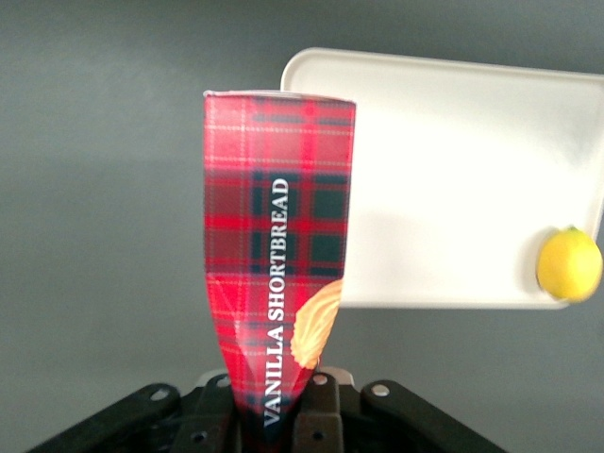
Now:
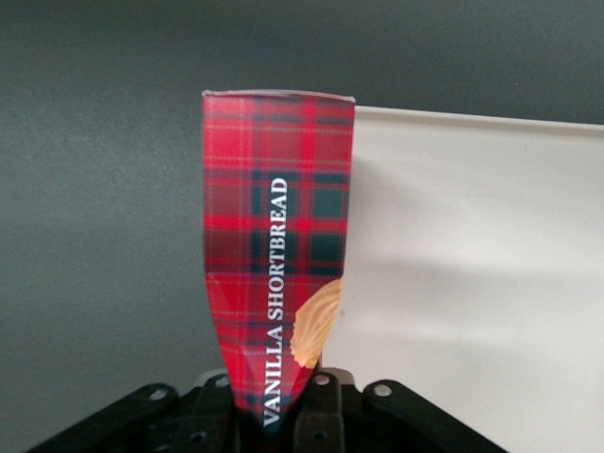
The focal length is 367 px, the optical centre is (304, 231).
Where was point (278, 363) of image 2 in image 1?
moved
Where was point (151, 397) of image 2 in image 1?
on the gripper
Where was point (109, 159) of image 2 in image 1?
[194, 87]
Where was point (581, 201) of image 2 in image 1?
[486, 116]
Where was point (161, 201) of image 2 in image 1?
hidden
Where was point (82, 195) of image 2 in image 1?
[178, 110]
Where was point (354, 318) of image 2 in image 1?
hidden
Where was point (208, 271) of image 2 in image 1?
on the gripper
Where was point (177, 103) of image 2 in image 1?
[236, 49]
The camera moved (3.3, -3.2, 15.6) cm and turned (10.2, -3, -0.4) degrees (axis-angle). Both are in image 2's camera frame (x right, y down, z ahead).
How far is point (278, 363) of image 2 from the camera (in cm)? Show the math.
In image 1: it moved, so can't triangulate
Depth by eye: about 9.6 cm
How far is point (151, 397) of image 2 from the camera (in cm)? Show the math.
In image 1: it moves with the camera, so can't triangulate
Depth by eye: about 10.7 cm
